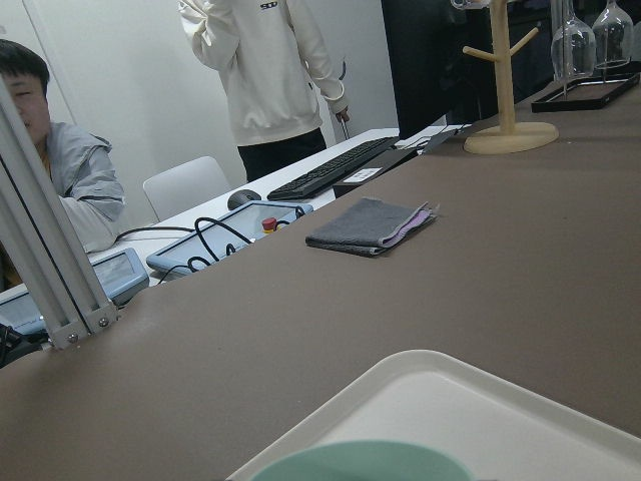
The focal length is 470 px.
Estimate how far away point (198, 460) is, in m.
0.304
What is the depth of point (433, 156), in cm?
82.4
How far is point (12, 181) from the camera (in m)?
0.440
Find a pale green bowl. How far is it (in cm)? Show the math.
Pixel: (355, 460)
Edge pixels: (278, 460), (456, 460)
Size in pixels = 456 − 278 = 178 px
Real size ≈ 9.0 cm
Distance = focal length × real size / size in pixels = 470 × 9.0 / 178 = 23.8 cm
